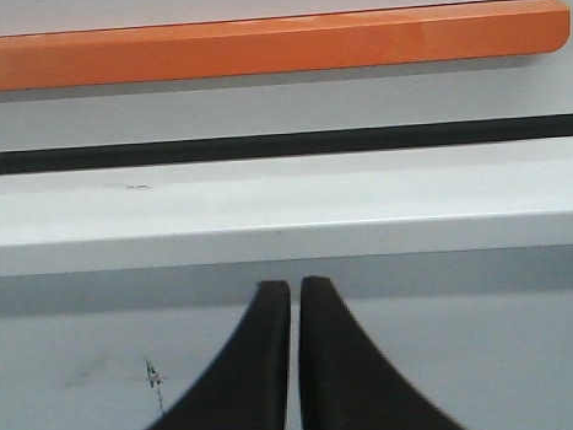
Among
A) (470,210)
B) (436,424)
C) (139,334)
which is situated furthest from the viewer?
(139,334)

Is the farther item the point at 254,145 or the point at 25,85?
the point at 254,145

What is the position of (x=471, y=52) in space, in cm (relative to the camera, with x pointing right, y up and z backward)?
(9.4, 8.2, -30.3)

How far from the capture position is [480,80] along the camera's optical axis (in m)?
0.325

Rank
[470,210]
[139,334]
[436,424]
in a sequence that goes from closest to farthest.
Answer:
[436,424] → [470,210] → [139,334]

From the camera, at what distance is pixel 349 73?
1.037 ft

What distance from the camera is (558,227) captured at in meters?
0.296

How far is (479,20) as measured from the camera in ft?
0.963

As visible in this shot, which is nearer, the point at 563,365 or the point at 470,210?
the point at 470,210

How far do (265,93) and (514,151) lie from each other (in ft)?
0.456

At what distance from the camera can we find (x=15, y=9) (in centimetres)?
30.8

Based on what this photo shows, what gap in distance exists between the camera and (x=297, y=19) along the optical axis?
307 millimetres

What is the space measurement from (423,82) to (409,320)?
0.421ft

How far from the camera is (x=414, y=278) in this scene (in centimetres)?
31.6

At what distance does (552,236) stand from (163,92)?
0.213 m

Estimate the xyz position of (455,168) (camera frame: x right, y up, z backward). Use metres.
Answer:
(0.090, 0.025, -0.321)

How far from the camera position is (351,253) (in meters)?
0.308

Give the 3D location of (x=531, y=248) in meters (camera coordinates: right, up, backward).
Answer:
(0.123, -0.017, -0.305)

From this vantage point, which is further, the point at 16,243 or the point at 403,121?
the point at 403,121

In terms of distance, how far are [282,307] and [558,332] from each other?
0.913 ft

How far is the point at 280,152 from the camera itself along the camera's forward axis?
0.342 metres

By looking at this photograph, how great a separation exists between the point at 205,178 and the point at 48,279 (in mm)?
95

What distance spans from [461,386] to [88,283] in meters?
0.215
